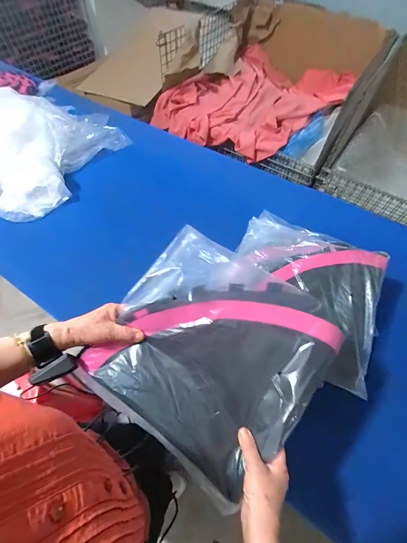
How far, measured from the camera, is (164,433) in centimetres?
46.0

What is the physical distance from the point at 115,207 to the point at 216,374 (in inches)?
41.10

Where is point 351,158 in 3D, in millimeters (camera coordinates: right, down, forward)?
(1036, -787, 1826)

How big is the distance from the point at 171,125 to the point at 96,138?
0.761 metres

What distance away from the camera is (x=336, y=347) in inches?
18.78

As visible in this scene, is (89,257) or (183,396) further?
(89,257)

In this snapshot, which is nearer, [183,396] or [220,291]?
[183,396]

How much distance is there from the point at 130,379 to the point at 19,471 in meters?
0.264

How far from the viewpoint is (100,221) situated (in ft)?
4.120

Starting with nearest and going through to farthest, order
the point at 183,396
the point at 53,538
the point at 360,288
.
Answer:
the point at 53,538 < the point at 183,396 < the point at 360,288

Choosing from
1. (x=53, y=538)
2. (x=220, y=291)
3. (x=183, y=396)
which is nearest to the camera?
(x=53, y=538)

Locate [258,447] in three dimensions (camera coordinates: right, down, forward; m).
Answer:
(0.092, 0.296, 0.438)

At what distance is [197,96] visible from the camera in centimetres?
193.6

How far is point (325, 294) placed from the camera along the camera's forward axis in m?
0.714

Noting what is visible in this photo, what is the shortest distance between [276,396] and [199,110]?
2.078 metres

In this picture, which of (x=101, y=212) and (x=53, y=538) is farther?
(x=101, y=212)

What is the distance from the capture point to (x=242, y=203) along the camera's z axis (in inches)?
53.13

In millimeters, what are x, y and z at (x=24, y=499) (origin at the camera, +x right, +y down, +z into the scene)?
(-139, 176, 202)

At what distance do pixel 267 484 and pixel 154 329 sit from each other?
307mm

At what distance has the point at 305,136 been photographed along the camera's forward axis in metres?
1.683

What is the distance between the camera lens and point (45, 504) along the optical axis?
21.0 centimetres

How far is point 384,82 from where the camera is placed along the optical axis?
6.141ft

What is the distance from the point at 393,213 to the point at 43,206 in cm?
176.4
